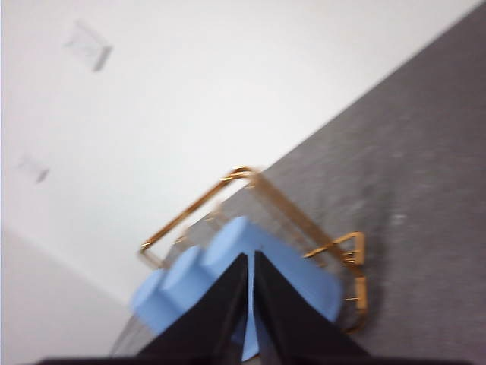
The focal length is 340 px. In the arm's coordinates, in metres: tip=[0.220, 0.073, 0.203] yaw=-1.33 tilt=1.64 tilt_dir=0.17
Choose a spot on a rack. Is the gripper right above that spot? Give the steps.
Rack: pixel (251, 176)
Spot straight below the gripper: below the image
Gap right in the image ≈ -0.014 m
Gap up in the image ≈ 0.207 m
Image right, in the arm's axes = (cos(yaw), sin(yaw)) = (cos(-1.33), sin(-1.33)) = (0.238, -0.971)
Image up, in the arm's axes = (-sin(yaw), cos(yaw)) = (0.971, 0.238)
Move = gap right * image right + gap up * image up = -0.014 * (0.238, -0.971) + 0.207 * (0.971, 0.238) = (0.198, 0.063) m
New position = tip + move = (0.220, 0.073) + (0.198, 0.063) = (0.418, 0.136) m
Distance to move = sqrt(0.198^2 + 0.063^2) = 0.208 m
Lined up (within 0.02 m)? 0.208 >= 0.02, so no
